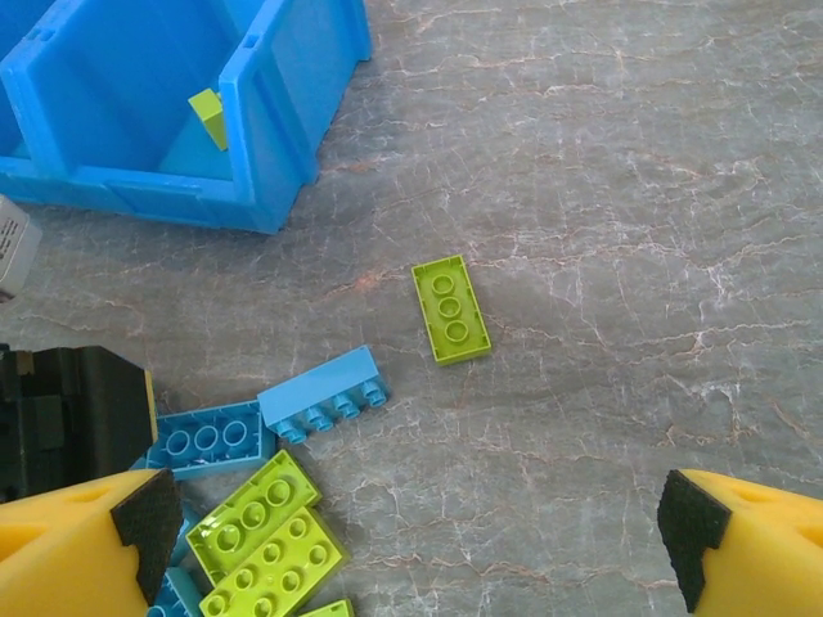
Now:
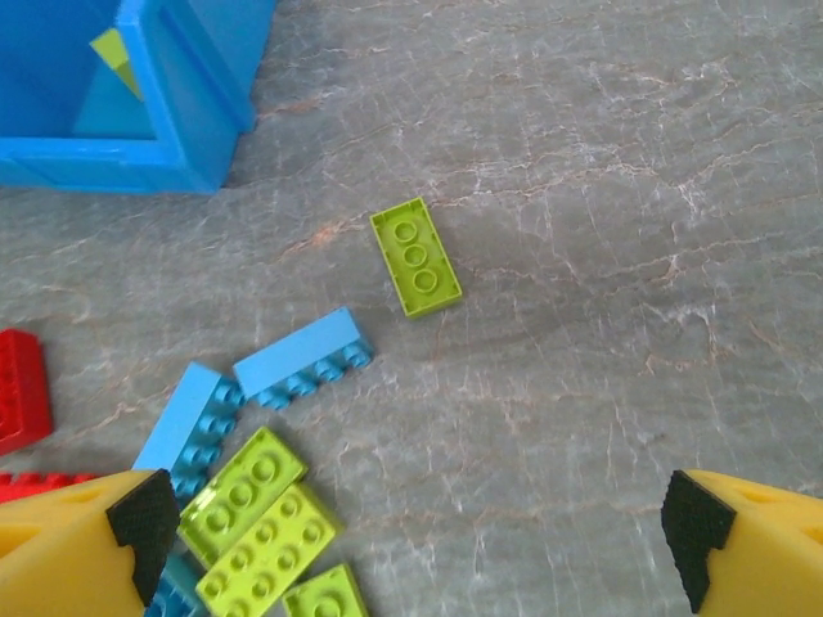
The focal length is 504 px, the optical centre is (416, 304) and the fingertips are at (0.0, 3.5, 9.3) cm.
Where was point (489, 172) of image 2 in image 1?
[526, 240]
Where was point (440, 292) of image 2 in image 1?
[470, 343]
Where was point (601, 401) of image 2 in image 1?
[619, 466]
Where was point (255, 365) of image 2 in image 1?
[281, 393]
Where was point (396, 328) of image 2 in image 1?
[425, 373]
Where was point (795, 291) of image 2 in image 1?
[821, 378]
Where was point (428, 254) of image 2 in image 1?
[462, 307]
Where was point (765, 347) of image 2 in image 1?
[790, 431]
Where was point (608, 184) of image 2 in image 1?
[639, 260]
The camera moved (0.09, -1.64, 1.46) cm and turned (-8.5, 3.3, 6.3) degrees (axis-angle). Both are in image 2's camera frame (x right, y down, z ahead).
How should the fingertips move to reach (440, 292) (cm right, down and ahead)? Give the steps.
Same point in image 1: (470, 343)
Lens distortion: small
With the camera's turn undone = (470, 343) rotated by (8.5, -3.3, -6.3) degrees = (441, 264)
Shift in y = 264 − 292 = -28 px
Pixels from centre = 264 − 304 = -40 px
Depth = (focal length × move down − pixels from centre × move ahead) ÷ shift = (504 × (-1.64) − (-40) × 1.46) ÷ (-28) = (-826.56 − (-58.4)) ÷ (-28) = -768.16 ÷ (-28) = 27.4 cm
Right of the camera = (x − centre x) × depth ÷ focal length = (440 − 416) × 27.4 ÷ 504 = 1.3 cm
Down from the camera = (y − centre y) × depth ÷ focal length = (292 − 304) × 27.4 ÷ 504 = -0.7 cm
From the fingertips = (right, down, depth) − fingertips = (1.3, -0.7, 27.4) − (0.0, 3.5, 9.3) = (1.3, -4.2, 18.1) cm
If I closed now, would that point be between the fingertips? no
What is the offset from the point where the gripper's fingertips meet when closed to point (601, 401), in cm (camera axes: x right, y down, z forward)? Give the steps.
Same point in image 1: (619, 466)
Lens distortion: small
With the camera's turn undone = (619, 466) rotated by (8.5, -3.3, -6.3) degrees = (592, 364)
Shift in y = 364 − 401 = -37 px
Pixels from centre = 364 − 304 = 60 px
Depth = (focal length × move down − pixels from centre × move ahead) ÷ shift = (504 × (-1.64) − 60 × 1.46) ÷ (-37) = (-826.56 − 87.6) ÷ (-37) = -914.16 ÷ (-37) = 24.7 cm
Right of the camera = (x − centre x) × depth ÷ focal length = (601 − 416) × 24.7 ÷ 504 = 9.1 cm
Down from the camera = (y − centre y) × depth ÷ focal length = (401 − 304) × 24.7 ÷ 504 = 4.8 cm
From the fingertips = (right, down, depth) − fingertips = (9.1, 4.8, 24.7) − (0.0, 3.5, 9.3) = (9.1, 1.3, 15.4) cm
If I closed now, would that point be between the fingertips? no
